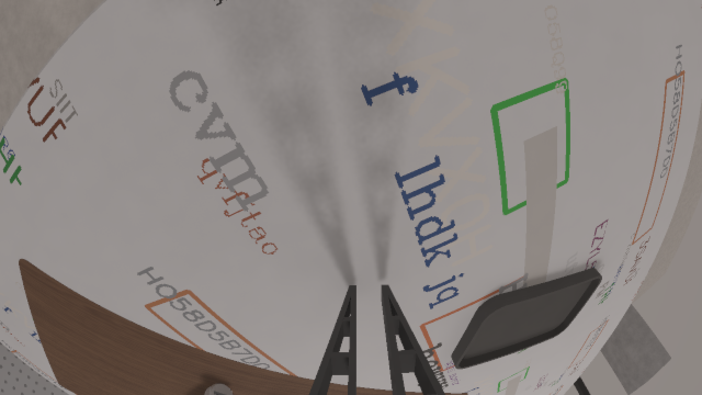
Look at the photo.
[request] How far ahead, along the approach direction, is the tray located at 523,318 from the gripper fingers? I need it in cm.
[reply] 4.6cm
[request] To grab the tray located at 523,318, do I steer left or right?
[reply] Right
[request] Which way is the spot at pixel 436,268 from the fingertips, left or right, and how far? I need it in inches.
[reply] Right 1.5in
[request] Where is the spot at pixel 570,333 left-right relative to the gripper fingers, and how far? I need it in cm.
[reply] Right 26.7cm
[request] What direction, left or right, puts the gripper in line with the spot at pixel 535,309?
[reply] Right
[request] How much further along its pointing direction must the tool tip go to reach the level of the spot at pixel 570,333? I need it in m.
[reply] 0.099m
